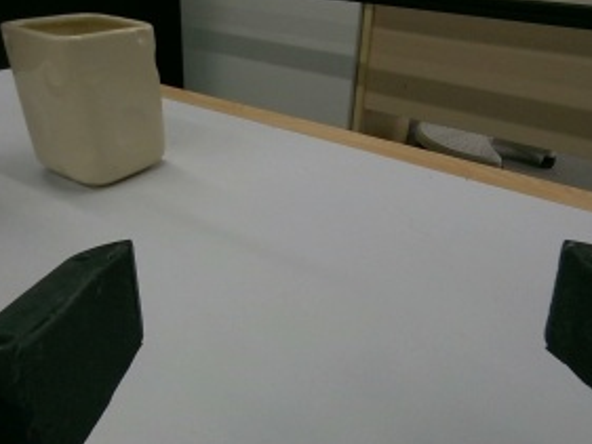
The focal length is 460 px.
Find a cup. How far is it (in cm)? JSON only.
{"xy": [81, 55], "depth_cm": 28.7}
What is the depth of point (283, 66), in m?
1.59
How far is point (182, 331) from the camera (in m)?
0.22
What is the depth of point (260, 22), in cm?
156.7
